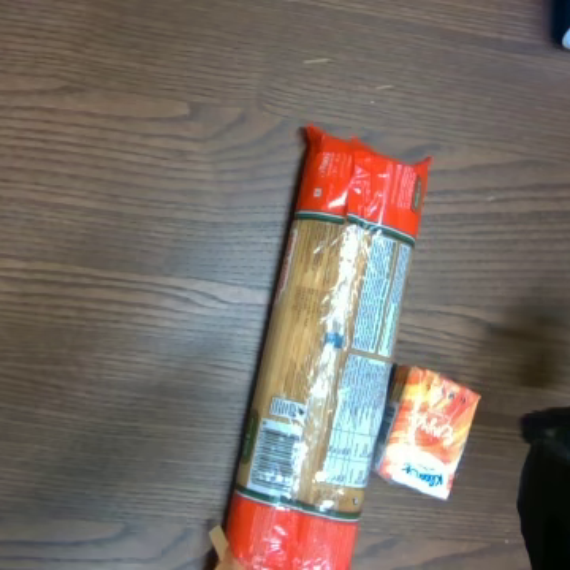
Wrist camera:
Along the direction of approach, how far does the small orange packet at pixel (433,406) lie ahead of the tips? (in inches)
Approximately 7.7 inches
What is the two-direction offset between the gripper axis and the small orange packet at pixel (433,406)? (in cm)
Right by 12.5 centimeters and down by 14.4 centimeters
